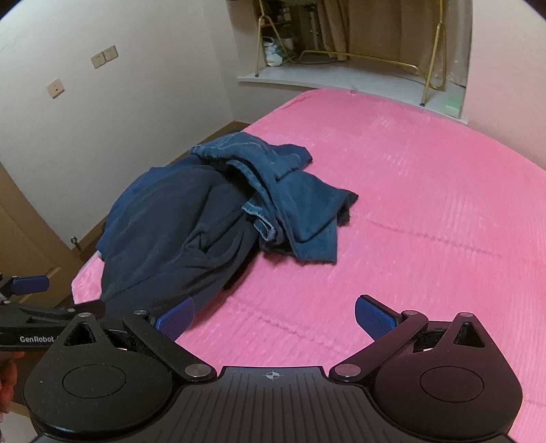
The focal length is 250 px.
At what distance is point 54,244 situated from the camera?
43.44 inches

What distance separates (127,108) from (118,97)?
0.107 metres

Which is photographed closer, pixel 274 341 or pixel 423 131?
pixel 274 341

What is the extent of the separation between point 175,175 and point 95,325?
413 millimetres

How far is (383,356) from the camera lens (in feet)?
0.201

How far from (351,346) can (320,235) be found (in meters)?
0.206

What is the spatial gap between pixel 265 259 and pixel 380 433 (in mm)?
462

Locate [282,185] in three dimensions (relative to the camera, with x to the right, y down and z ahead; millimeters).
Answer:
(28, -75, 435)

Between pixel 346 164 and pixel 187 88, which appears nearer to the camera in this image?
pixel 346 164

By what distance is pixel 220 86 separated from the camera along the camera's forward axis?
1.798 metres

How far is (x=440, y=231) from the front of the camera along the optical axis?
1.523ft

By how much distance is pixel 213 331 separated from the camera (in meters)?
0.417

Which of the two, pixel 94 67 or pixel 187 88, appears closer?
pixel 94 67

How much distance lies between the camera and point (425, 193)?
54.0 cm

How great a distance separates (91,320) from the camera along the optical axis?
7.3cm

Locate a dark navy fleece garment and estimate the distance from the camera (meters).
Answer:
(171, 239), 0.398 meters

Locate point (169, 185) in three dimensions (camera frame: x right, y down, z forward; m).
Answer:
(-0.171, -0.078, 0.430)

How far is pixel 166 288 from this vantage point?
1.255 feet
